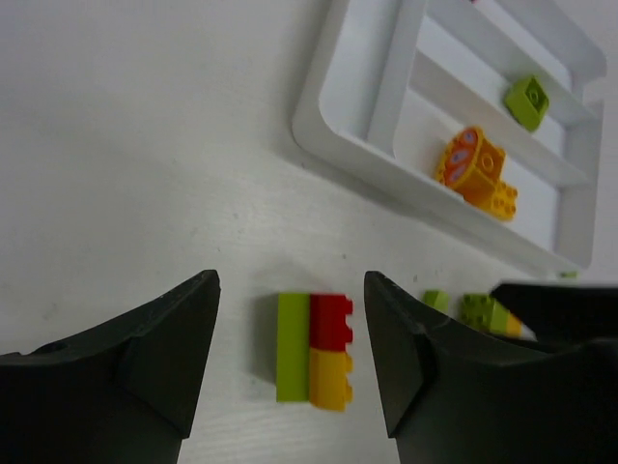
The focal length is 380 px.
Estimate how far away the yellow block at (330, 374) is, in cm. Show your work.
Physical size ~ 3.0 cm
Endpoints: (330, 409), (331, 352)
Apparent size = sqrt((331 - 330)**2 + (409 - 352)**2) = 57 px
Distance from the camera = focal length * physical size / apparent size = 380 * 3.0 / 57 = 20.0 cm
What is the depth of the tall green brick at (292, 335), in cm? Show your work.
Physical size ~ 5.9 cm
Endpoints: (292, 400), (293, 294)
Apparent size = sqrt((293 - 292)**2 + (400 - 294)**2) = 106 px
Distance from the camera = focal length * physical size / apparent size = 380 * 5.9 / 106 = 21.2 cm
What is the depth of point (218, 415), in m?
0.228
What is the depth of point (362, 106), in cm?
30.0
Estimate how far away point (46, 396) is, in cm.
5.2
